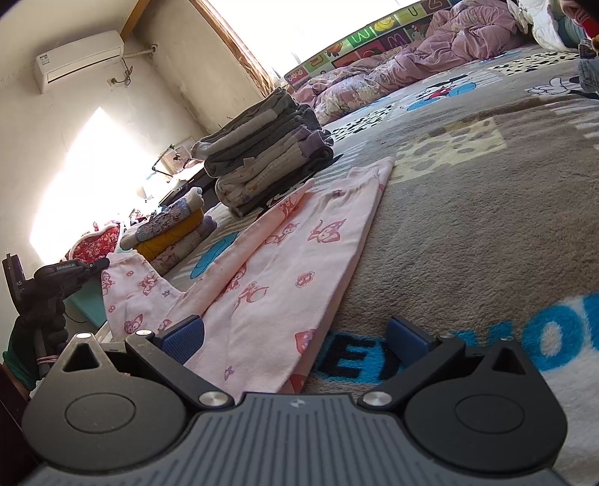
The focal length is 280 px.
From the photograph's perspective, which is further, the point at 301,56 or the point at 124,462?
the point at 301,56

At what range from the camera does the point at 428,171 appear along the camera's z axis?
24.4 cm

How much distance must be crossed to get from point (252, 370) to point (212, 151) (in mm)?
486

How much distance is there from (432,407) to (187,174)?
1.510 m

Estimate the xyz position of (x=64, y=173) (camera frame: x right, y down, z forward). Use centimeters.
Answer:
(-152.3, -52.1, 131.4)

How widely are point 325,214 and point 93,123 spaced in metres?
2.138

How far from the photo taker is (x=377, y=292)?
15.7cm

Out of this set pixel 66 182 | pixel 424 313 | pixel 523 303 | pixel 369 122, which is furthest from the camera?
pixel 66 182

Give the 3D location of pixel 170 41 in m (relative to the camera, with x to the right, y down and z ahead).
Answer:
(-1.084, -1.827, 1.714)

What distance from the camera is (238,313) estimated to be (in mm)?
191

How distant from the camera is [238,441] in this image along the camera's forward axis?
0.043 meters

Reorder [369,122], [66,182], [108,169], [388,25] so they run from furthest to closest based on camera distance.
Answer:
[108,169] > [66,182] > [388,25] > [369,122]

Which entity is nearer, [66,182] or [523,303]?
[523,303]

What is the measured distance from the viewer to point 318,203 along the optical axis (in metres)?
0.302

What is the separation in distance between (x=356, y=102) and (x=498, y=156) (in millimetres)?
1201

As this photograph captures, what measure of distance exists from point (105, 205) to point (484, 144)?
1.930 metres

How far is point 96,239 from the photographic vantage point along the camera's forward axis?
106.4cm

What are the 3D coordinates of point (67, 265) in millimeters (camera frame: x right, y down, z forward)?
(-331, 19, 305)

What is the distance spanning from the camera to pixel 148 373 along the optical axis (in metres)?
0.067

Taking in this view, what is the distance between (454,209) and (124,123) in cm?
227.6

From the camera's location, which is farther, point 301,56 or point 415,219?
point 301,56

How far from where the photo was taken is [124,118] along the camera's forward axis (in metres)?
1.673

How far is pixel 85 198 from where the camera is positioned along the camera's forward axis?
140.6 cm
